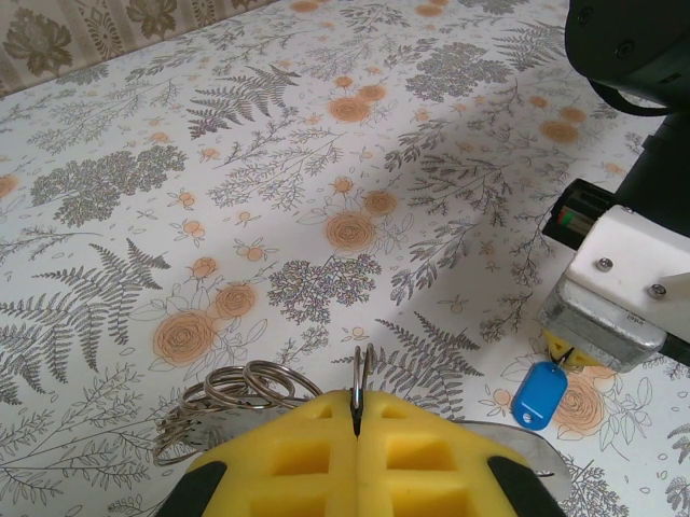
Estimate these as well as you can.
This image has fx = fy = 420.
<question>please estimate depth for the spot at <635, 501>
In inches, please. Format: JSON</question>
<answer>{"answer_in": 9.0}</answer>
<question>please estimate depth for the spot at <184, 122>
In inches, please. Format: JSON</question>
<answer>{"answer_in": 16.8}</answer>
<question>please estimate depth for the spot at <326, 222>
In inches, please. Format: JSON</question>
<answer>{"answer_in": 13.7}</answer>
